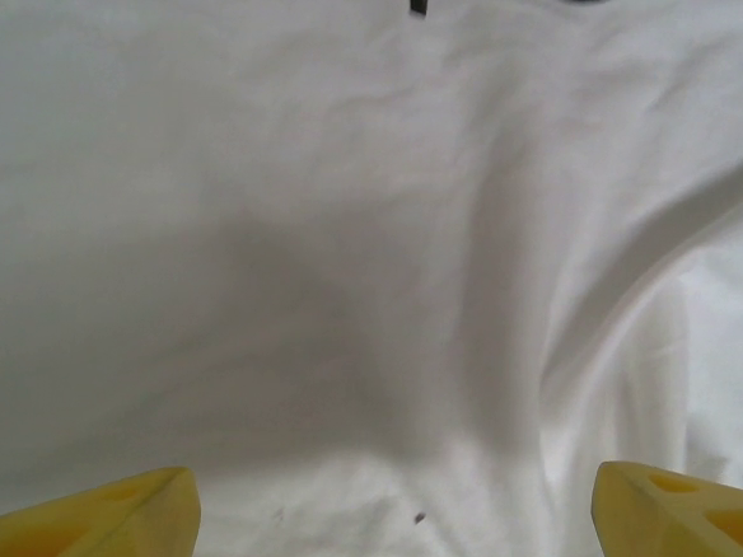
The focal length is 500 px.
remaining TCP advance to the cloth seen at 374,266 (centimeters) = 9
